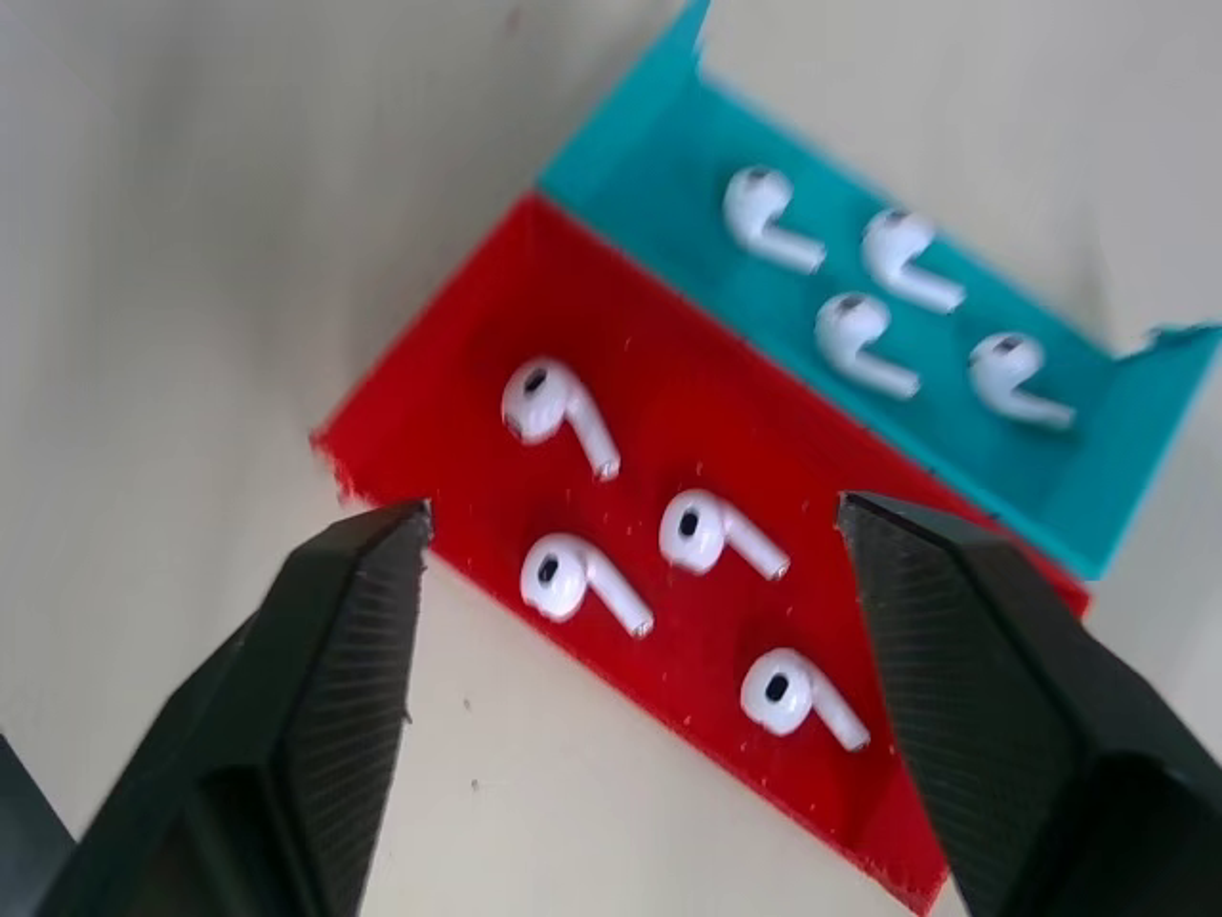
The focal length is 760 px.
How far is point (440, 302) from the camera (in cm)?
17.0
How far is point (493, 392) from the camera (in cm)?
18.6
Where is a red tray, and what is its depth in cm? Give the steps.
Pixel: (461, 392)
Opposite edges: (613, 683), (820, 403)
Apparent size = √((820 − 613)² + (683 − 403)²) = 348 px
Actual size ≈ 8.0 cm
Depth = focal length × actual size ÷ apparent size = 760 × 8.0 ÷ 348 = 17.5 cm
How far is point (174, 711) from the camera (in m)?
0.065
